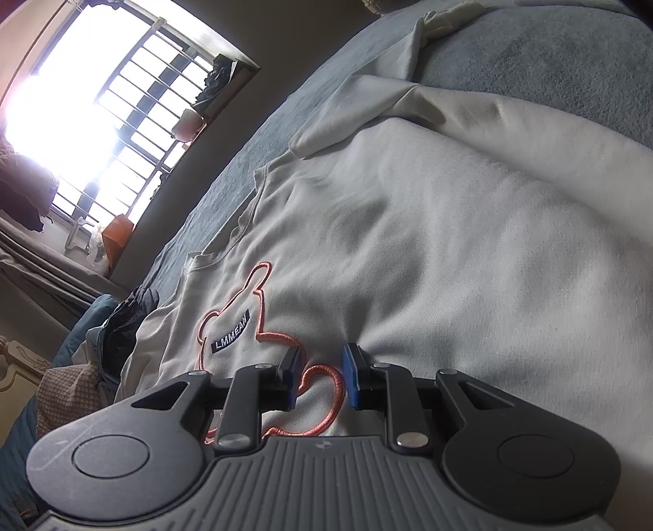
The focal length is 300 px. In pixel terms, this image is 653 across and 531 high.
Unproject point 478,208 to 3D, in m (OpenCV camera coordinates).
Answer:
(0.067, -0.031, 0.117)

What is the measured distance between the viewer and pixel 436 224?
134 mm

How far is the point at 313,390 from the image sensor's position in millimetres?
143

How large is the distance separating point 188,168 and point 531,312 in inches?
61.65

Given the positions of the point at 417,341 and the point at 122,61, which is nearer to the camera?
the point at 417,341

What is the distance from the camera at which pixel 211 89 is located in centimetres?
129.9

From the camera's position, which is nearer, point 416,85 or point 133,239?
point 416,85

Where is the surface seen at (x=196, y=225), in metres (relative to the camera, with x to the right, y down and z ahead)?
(-0.291, -0.125, 0.640)

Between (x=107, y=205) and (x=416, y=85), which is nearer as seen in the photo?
(x=416, y=85)

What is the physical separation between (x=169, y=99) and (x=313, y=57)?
3.730ft

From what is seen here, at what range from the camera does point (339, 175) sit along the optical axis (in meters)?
0.242

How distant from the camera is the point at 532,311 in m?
0.086

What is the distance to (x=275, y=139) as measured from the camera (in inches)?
19.94

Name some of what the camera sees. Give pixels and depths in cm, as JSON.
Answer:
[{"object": "white sweatshirt", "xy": [408, 245], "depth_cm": 14.4}]

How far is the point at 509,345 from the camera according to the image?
3.48 inches

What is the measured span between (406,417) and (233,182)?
589 mm

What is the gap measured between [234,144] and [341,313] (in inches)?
56.88

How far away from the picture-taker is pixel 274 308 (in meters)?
0.202
